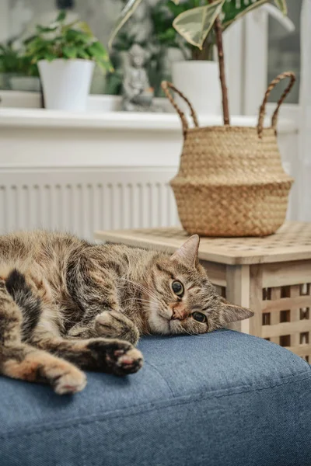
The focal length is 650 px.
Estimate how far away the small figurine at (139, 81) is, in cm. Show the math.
Edges: (136, 43), (138, 111)
Real size: about 26.5 cm
Apparent size = sqrt((138 - 136)^2 + (111 - 43)^2) = 68 px
Distance from the camera = focal length * real size / apparent size = 650 * 26.5 / 68 = 253.3 cm
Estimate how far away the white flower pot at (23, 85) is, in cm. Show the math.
Edges: (9, 83), (40, 84)
Real size: about 11.8 cm
Apparent size = sqrt((40 - 9)^2 + (84 - 83)^2) = 31 px
Distance from the camera = focal length * real size / apparent size = 650 * 11.8 / 31 = 247.4 cm
